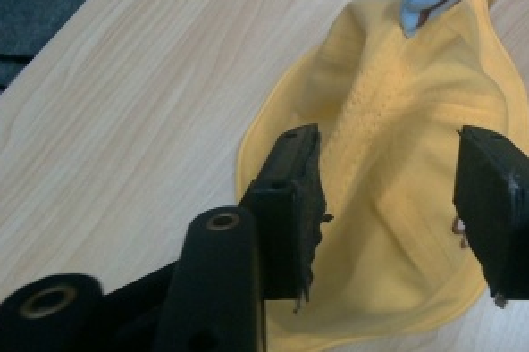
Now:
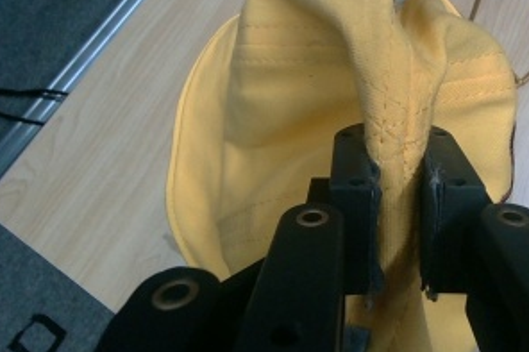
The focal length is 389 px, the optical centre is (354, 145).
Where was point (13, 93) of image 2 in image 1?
[0, 58]
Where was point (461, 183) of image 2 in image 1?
on the gripper
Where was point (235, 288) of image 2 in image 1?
on the gripper
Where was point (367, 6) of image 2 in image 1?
moved
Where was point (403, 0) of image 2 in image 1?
moved
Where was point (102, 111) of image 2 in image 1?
[46, 124]
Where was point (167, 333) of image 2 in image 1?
on the gripper
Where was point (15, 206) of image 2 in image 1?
out of view
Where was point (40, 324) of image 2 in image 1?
hidden
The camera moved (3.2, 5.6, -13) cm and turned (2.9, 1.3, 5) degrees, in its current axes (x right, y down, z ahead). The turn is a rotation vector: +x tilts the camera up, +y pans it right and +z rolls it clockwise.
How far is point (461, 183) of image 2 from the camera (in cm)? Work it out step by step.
In image 1: it moves with the camera, so can't triangulate
Estimated depth ≈ 8.1 cm
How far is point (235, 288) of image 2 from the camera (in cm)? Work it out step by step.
In image 1: it moves with the camera, so can't triangulate
Estimated depth ≈ 6.5 cm
